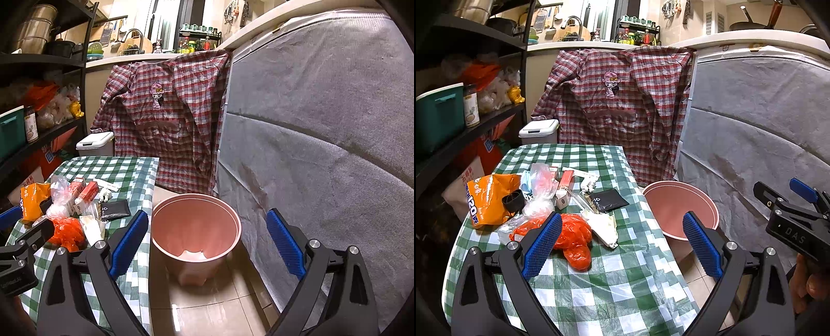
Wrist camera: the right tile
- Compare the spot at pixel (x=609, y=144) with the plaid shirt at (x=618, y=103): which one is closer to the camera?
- The plaid shirt at (x=618, y=103)
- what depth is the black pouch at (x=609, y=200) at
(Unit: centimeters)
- 36.7 cm
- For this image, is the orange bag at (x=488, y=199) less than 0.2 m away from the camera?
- Nope
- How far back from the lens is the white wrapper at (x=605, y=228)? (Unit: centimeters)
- 27.0 cm
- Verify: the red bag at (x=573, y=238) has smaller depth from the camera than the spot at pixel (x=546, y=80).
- Yep
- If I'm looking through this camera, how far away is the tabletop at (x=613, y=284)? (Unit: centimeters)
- 20.0 cm
